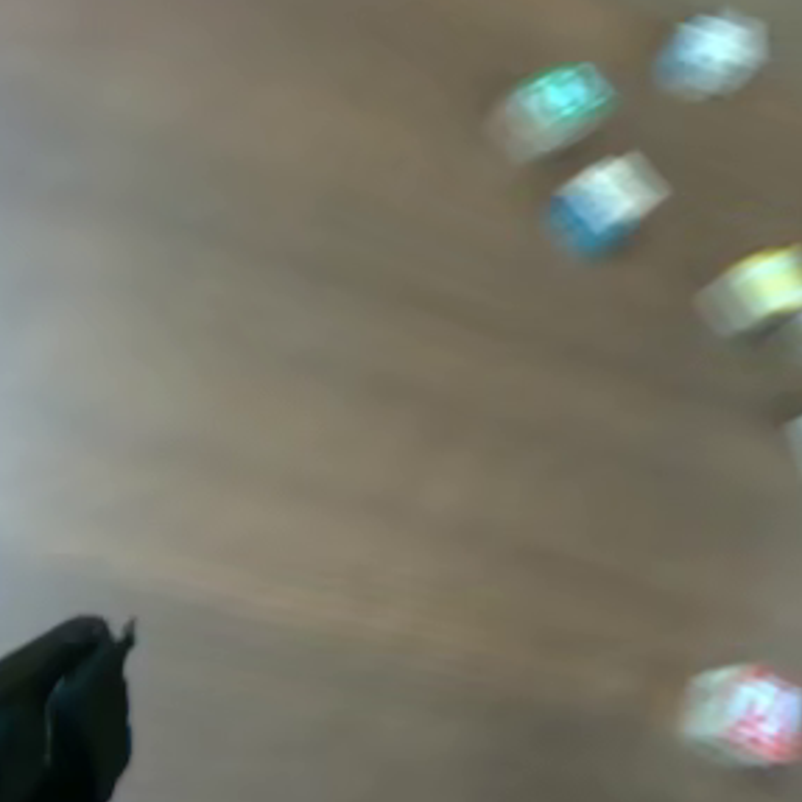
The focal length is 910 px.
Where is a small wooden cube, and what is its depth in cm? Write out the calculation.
Pixel: (744, 713)
Opposite edges: (744, 666), (744, 764)
Size in the image = 764 − 666 = 98 px
Actual size ≈ 4.0 cm
Depth = focal length × actual size / size in the image = 910 × 4.0 / 98 = 37.1 cm
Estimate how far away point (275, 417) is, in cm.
37.0
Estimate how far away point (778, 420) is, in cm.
46.6
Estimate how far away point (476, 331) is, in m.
0.420
